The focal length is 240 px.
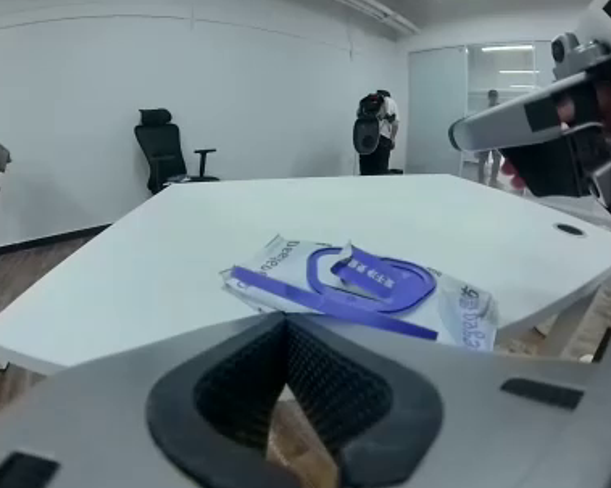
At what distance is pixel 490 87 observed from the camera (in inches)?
115.26

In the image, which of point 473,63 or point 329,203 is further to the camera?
point 473,63

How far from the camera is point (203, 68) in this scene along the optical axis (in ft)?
6.473

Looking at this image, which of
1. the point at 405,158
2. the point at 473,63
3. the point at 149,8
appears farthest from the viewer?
the point at 405,158

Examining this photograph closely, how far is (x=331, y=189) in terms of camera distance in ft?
1.949

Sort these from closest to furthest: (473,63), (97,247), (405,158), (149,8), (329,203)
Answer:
(97,247) < (329,203) < (149,8) < (473,63) < (405,158)

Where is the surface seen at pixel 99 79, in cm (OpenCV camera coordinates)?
(-185.3, -140.4, 141.6)

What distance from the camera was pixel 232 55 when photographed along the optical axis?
2091mm

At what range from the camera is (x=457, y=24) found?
2760 millimetres

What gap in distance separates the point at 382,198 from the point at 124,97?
2478 millimetres

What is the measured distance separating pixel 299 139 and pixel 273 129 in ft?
1.415

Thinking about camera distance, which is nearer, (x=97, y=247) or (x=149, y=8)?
(x=97, y=247)

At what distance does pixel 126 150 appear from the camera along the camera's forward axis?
184.6cm

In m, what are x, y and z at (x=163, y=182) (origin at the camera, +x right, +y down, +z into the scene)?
(-1.306, -0.532, 1.972)

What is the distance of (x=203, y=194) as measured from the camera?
53.8 centimetres

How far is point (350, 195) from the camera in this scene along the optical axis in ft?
1.744

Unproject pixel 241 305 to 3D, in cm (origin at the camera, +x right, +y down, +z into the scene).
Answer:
(-5.5, 5.4, 20.7)

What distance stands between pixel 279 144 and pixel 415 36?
3.543m

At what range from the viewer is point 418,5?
3.008 meters

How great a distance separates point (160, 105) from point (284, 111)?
1512 mm

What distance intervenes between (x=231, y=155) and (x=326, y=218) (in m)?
2.536

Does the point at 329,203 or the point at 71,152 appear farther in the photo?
the point at 71,152

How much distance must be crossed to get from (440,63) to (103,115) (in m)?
5.049
